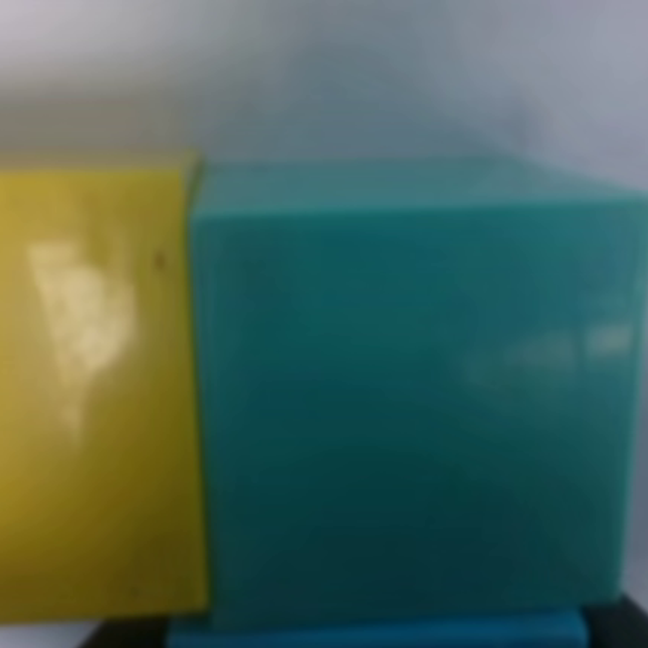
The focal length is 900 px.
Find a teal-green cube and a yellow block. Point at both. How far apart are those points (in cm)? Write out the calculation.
Teal-green cube: pixel (418, 327), depth ≈ 8.3 cm
Yellow block: pixel (21, 445), depth ≈ 8.5 cm
Offset in the image plane ≈ 3.8 cm
Depth offset = 8.5 − 8.3 = 0.2 cm
Straight-line distance = √(offset in the image plane² + depth offset²) = √(3.8² + 0.2²) = 3.8 cm
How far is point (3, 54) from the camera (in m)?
0.10
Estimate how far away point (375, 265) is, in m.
0.08
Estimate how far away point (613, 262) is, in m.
0.08
